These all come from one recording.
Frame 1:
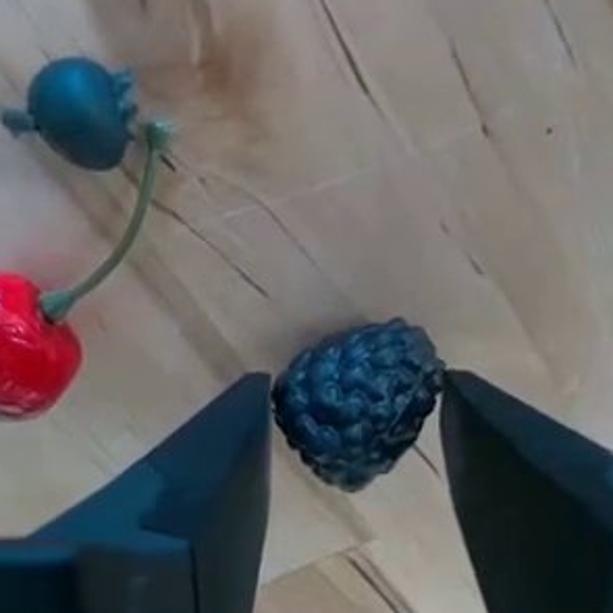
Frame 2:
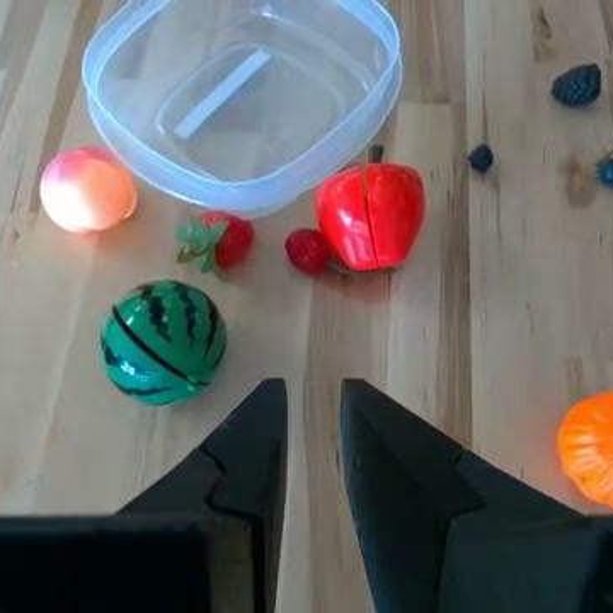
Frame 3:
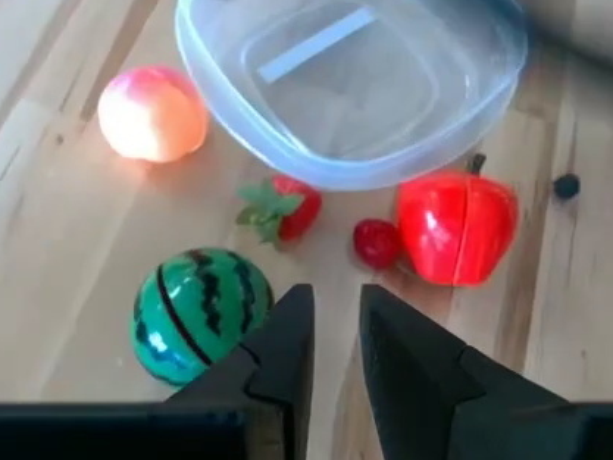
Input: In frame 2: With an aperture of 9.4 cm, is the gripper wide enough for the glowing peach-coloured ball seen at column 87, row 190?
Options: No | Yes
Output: Yes
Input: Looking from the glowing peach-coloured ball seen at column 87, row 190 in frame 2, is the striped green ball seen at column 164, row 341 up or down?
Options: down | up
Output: down
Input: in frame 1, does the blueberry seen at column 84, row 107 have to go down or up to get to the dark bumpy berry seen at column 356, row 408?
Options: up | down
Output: down
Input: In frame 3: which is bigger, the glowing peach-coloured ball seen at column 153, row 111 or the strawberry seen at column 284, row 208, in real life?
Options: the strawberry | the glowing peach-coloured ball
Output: the glowing peach-coloured ball
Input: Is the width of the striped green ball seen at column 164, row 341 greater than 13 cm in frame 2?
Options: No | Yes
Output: No
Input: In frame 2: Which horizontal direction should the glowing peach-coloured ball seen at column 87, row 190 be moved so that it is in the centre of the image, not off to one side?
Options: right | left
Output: right
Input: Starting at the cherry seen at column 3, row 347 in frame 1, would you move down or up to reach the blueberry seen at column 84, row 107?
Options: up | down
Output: up
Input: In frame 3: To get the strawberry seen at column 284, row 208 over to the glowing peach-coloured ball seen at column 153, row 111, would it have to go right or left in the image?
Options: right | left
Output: left
